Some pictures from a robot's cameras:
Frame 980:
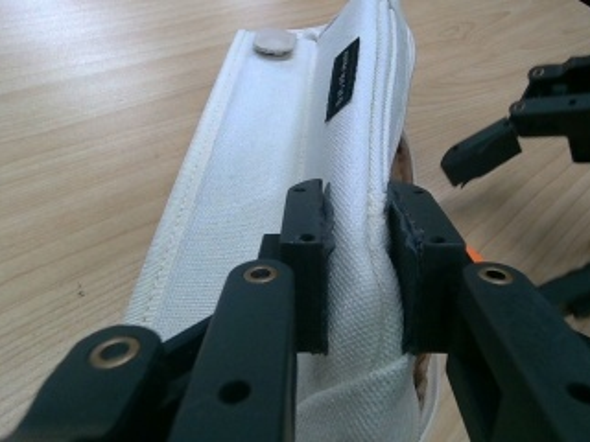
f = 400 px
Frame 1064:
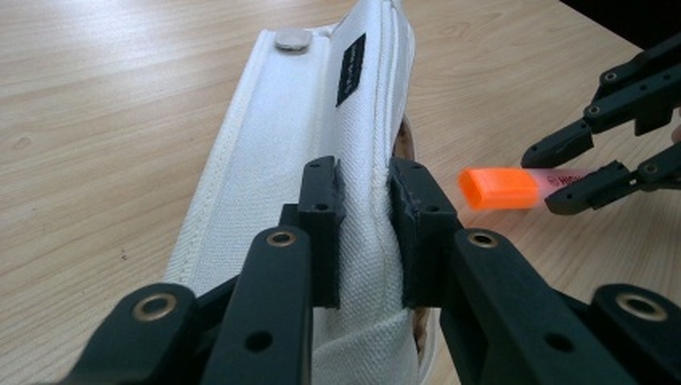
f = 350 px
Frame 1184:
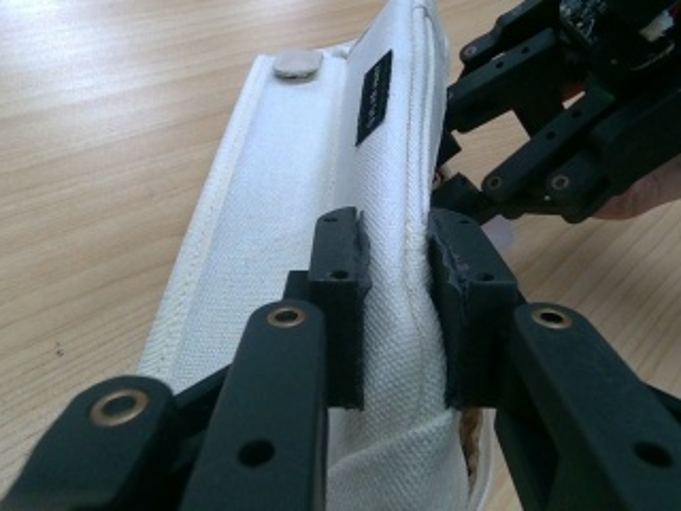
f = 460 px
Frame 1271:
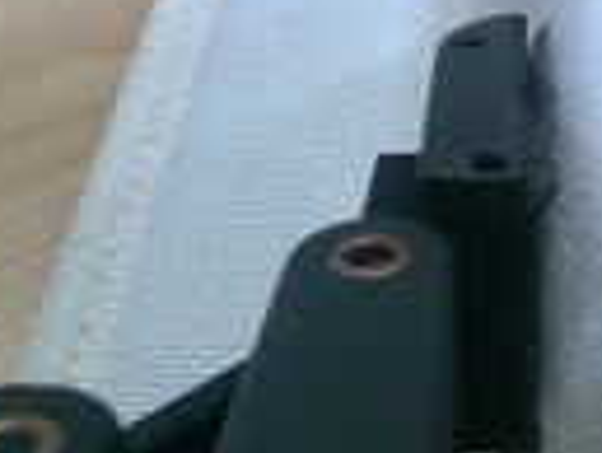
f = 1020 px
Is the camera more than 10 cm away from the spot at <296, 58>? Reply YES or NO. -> YES
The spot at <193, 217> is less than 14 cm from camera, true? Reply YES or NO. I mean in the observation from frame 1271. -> NO
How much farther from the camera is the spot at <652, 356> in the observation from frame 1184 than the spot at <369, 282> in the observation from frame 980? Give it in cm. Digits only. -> 12.1
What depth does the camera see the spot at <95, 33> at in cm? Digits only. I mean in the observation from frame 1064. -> 24.7
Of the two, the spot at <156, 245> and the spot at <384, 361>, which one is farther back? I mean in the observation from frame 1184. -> spot at <156, 245>
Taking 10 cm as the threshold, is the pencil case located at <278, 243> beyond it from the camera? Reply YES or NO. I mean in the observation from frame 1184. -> YES
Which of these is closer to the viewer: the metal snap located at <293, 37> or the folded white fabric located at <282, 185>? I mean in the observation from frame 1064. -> folded white fabric
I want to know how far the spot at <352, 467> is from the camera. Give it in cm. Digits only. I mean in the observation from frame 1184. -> 9.1
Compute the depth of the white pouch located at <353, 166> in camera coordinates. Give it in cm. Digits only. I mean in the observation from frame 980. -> 11.7
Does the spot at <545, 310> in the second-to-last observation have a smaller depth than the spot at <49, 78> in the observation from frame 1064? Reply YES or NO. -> YES
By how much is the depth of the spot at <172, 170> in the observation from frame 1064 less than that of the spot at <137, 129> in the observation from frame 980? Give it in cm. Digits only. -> 2.9
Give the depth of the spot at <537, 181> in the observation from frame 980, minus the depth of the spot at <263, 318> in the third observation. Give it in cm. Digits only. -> 17.5
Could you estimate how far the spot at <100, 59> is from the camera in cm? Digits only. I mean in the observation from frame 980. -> 25.2
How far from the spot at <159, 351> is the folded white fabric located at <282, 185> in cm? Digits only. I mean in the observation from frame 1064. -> 14.2
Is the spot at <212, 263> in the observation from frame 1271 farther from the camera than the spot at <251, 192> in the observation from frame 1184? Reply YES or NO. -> NO
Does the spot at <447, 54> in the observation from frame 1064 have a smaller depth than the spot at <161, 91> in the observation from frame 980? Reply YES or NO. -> NO
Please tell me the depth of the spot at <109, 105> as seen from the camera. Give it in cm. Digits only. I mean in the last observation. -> 20.1
